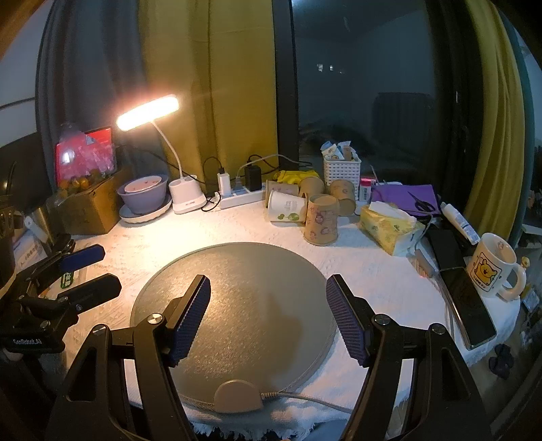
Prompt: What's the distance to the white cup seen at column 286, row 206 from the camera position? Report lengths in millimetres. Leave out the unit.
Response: 452

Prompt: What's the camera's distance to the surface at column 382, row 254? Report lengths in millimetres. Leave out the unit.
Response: 353

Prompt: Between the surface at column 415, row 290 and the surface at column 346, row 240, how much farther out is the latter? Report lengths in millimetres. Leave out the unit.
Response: 142

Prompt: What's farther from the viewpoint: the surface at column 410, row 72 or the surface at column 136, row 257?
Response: surface at column 410, row 72

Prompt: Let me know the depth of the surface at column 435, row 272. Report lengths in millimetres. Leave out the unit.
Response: 272

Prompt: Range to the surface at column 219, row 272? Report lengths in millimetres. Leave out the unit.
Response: 348

